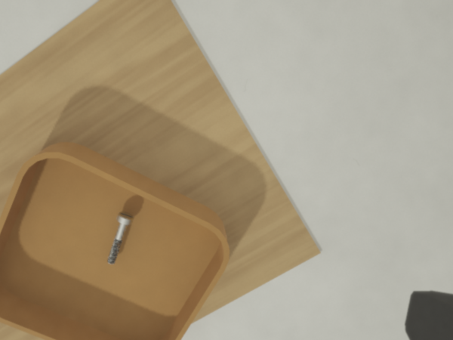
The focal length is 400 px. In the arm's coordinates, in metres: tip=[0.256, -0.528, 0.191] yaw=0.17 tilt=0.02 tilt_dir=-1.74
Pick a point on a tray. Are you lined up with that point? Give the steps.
Tray: at (71, 248)
Going straight down, the gripper lands at: (186, 146)
Error right in the picture ≈ -0.084 m
Error up in the picture ≈ -0.075 m
Picture right, in the arm's axes = (cos(yaw), sin(yaw)) = (cos(0.17), sin(0.17)) = (0.986, 0.169)
Picture up, in the arm's axes = (-sin(yaw), cos(yaw)) = (-0.169, 0.986)
Move = error right × picture right + error up × picture up = -0.084 × (0.986, 0.169) + (-0.075) × (-0.169, 0.986) = (-0.070, -0.088) m
Target = tip + move = (0.256, -0.528) + (-0.070, -0.088) = (0.186, -0.616) m
Distance to move = √((-0.070)² + (-0.088)²) = 0.112 m
Lined up (within 0.02 m)? 0.112 ≥ 0.02, so no
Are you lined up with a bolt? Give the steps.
Bolt: at (119, 235)
Going straight down, the gripper lands at: (186, 146)
Error right in the picture ≈ -0.047 m
Error up in the picture ≈ -0.061 m
Picture right, in the arm's axes = (cos(yaw), sin(yaw)) = (cos(0.17), sin(0.17)) = (0.986, 0.169)
Picture up, in the arm's axes = (-sin(yaw), cos(yaw)) = (-0.169, 0.986)
Move = error right × picture right + error up × picture up = -0.047 × (0.986, 0.169) + (-0.061) × (-0.169, 0.986) = (-0.036, -0.068) m
Target = tip + move = (0.256, -0.528) + (-0.036, -0.068) = (0.220, -0.596) m
Distance to move = √((-0.036)² + (-0.068)²) = 0.077 m
Lined up (within 0.02 m)? 0.077 ≥ 0.02, so no
